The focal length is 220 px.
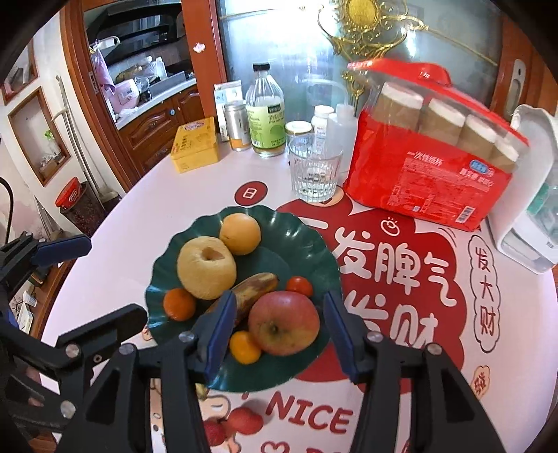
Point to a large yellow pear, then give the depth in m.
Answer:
(206,268), 0.205 m

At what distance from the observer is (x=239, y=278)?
26.2 centimetres

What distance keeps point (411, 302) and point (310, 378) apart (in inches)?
6.31

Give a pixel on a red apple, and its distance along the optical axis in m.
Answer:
(284, 324), 0.174 m

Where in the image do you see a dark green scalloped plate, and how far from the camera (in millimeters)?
(314, 244), 267 millimeters

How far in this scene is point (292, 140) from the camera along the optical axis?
0.385 m

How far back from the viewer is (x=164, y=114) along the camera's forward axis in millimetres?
1070

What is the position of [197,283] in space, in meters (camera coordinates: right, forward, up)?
(-0.085, 0.204, -0.045)

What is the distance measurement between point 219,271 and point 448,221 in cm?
36.8

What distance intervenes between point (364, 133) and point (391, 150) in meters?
0.041

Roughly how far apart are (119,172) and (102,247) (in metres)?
0.872

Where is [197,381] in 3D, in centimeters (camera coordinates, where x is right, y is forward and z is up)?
(-3.1, 6.4, -5.4)

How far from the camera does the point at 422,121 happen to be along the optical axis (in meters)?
0.190

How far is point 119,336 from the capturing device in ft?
0.243

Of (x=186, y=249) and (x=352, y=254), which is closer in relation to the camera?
(x=186, y=249)

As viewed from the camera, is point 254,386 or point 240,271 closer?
point 254,386

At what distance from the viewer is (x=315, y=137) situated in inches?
14.89

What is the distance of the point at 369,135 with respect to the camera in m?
0.235

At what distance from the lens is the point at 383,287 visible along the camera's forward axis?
0.823ft

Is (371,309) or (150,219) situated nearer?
(371,309)
